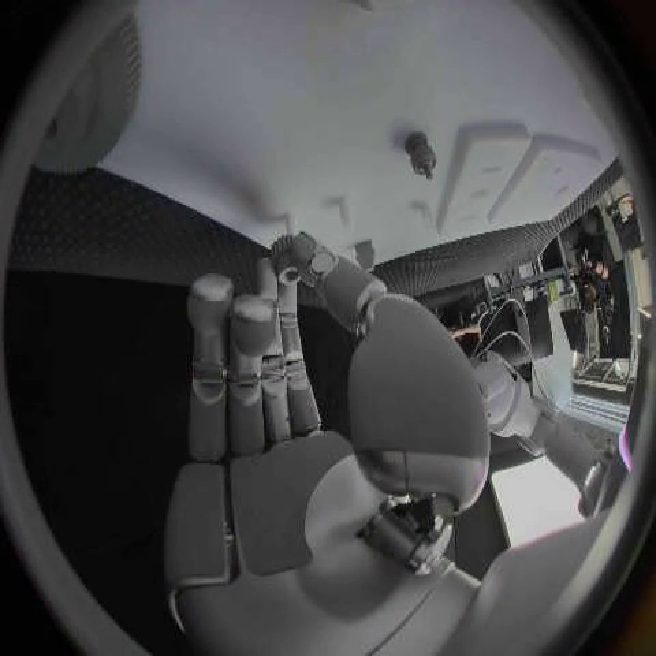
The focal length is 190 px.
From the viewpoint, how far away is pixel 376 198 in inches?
4.79

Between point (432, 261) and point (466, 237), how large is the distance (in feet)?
0.29

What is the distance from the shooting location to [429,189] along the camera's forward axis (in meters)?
0.11

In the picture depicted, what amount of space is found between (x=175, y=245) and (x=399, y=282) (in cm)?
39.8

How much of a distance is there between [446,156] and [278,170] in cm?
10.4

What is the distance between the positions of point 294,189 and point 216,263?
11.2cm

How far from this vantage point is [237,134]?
60 mm

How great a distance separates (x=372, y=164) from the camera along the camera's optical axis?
9.2cm

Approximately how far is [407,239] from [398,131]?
0.450 ft

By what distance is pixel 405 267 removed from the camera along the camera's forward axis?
0.29 m

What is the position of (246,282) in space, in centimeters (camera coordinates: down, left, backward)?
(-4.9, 10.1, -23.0)

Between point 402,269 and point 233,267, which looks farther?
point 402,269

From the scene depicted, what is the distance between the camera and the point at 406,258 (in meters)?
0.26

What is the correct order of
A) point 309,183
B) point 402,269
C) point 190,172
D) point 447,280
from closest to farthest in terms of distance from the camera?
point 190,172 → point 309,183 → point 402,269 → point 447,280

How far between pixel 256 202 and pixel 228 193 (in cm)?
1.9

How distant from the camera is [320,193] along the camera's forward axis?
0.11 metres

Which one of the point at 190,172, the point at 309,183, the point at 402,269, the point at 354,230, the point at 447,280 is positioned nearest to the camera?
the point at 190,172

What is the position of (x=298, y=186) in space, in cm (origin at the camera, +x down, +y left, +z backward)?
(-7.0, 1.5, -10.0)

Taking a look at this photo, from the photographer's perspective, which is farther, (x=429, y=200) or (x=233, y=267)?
(x=233, y=267)

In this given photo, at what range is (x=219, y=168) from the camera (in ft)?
0.24

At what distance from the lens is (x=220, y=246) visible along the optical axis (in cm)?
14.3

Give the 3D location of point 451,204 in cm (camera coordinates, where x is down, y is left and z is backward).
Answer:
(-8.4, -10.9, -12.0)

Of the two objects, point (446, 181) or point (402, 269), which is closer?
point (446, 181)
